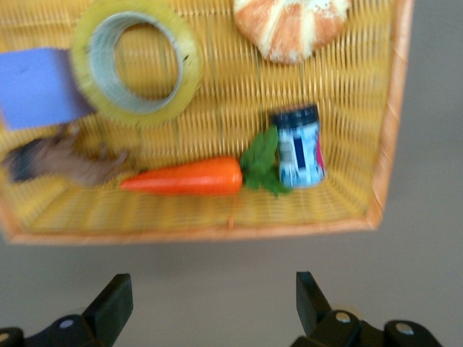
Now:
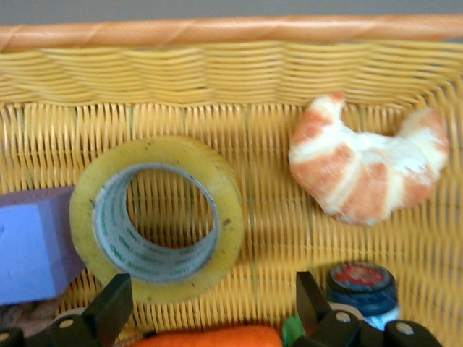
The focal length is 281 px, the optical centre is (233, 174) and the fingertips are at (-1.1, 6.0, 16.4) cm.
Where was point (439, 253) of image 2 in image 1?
[352, 87]
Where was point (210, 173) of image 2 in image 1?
[170, 17]
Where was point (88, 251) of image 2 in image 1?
[88, 89]
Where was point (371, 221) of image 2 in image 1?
[293, 54]
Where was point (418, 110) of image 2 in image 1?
out of view
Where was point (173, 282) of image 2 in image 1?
[151, 111]
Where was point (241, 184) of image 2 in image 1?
[203, 44]
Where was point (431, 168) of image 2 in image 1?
[334, 5]
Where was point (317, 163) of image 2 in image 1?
[250, 6]
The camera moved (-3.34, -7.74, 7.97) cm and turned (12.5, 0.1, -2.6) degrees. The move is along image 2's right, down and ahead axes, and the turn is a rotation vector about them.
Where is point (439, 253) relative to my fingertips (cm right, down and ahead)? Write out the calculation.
Same point in image 1: (352, 87)
Lens distortion: small
With the camera's turn undone = (352, 87) rotated by (-12.5, -0.1, 2.6) degrees = (349, 156)
Disparity in y = 156 − 253 = -97 px
Pixels from centre = 156 − 174 = -18 px
Depth = (focal length × move down − pixels from centre × move ahead) / disparity = (281 × (-7.74) − (-18) × 7.97) / (-97) = (-2174.94 − (-143.46)) / (-97) = -2031.48 / (-97) = 20.9 cm
Right of the camera ≈ 15.6 cm
Down from the camera ≈ 5.9 cm
Offset = (right, down, depth) − fingertips = (15.6, 5.9, 20.9) − (-1.1, 6.0, 16.4) = (16.7, -0.1, 4.5) cm
Would closing now pinch that exact spot? no
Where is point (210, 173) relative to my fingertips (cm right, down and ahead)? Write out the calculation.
Same point in image 1: (170, 17)
Lens distortion: small
With the camera's turn undone = (170, 17) rotated by (-12.5, -0.1, 2.6) degrees = (180, 87)
Disparity in y = 87 − 173 = -86 px
Pixels from centre = 87 − 174 = -87 px
Depth = (focal length × move down − pixels from centre × move ahead) / disparity = (281 × (-7.74) − (-87) × 7.97) / (-86) = (-2174.94 − (-693.39)) / (-86) = -1481.55 / (-86) = 17.2 cm
Right of the camera = (x − centre x) × depth / focal length = (210 − 233) × 17.2 / 281 = -1.4 cm
Down from the camera = (y − centre y) × depth / focal length = (173 − 174) × 17.2 / 281 = -0.1 cm
Offset = (right, down, depth) − fingertips = (-1.4, -0.1, 17.2) − (-1.1, 6.0, 16.4) = (-0.3, -6.1, 0.8) cm
Would closing now pinch that exact spot? no
